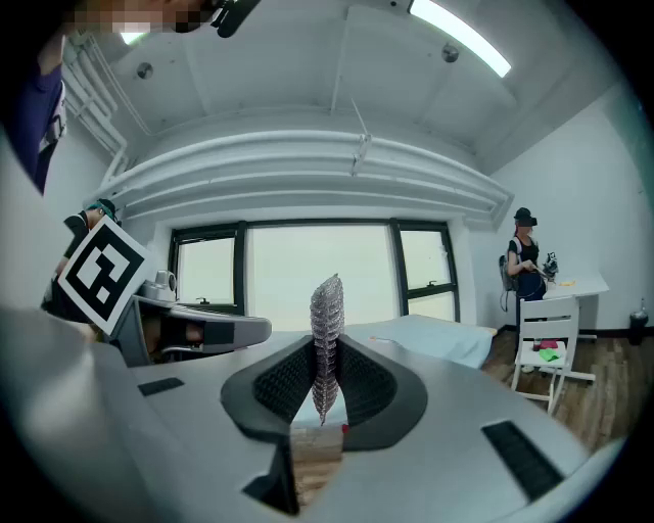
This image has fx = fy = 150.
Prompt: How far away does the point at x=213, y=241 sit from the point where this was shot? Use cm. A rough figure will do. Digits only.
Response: 150

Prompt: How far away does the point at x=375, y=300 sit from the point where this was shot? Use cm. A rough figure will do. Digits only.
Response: 161

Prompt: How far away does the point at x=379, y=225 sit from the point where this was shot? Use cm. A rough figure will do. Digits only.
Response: 176

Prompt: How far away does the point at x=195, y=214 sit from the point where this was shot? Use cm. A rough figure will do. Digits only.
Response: 122

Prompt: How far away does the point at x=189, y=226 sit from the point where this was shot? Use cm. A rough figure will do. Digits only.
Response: 141

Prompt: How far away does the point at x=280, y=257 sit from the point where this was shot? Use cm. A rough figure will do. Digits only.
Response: 160

